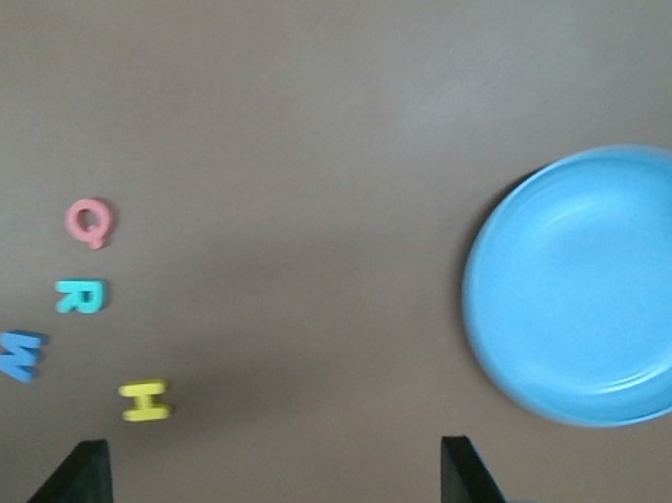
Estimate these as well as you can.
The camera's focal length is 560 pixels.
Point to the blue plate. It may not be in the frame, in which case answer none.
(613, 286)

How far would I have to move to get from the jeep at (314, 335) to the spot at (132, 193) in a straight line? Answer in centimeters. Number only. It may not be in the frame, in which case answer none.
none

